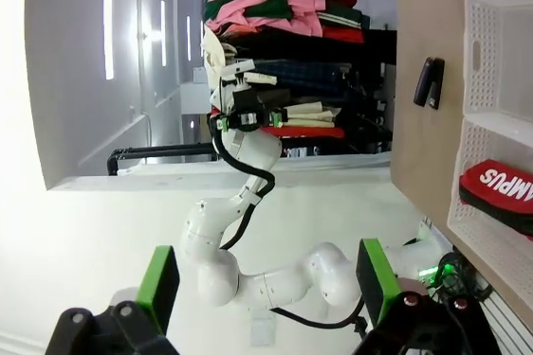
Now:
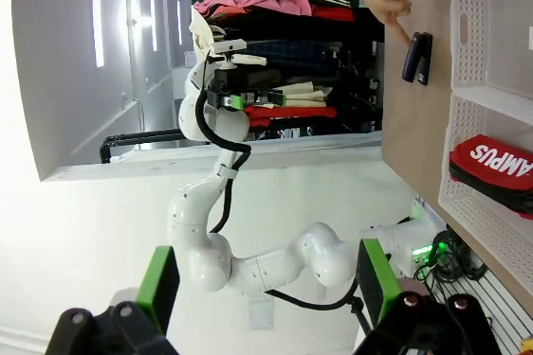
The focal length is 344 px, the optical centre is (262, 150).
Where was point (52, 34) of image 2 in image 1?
[64, 44]
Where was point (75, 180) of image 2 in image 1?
[82, 191]
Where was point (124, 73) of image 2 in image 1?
[133, 86]
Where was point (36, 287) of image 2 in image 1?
[37, 295]
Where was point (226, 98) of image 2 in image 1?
[242, 117]
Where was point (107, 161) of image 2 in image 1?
[114, 173]
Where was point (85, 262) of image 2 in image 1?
[88, 273]
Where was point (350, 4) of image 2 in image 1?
[360, 25]
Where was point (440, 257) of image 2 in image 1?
[446, 279]
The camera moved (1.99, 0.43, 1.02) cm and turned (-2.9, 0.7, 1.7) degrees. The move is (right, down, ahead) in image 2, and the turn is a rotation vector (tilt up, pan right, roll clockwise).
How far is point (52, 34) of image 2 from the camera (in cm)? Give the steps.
Match in image 1: (64, 44)
Lens distortion: too large to triangulate
Depth ≈ 188.1 cm
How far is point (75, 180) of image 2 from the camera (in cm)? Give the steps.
Match in image 1: (82, 191)
Lens distortion: too large to triangulate
Depth ≈ 170.5 cm
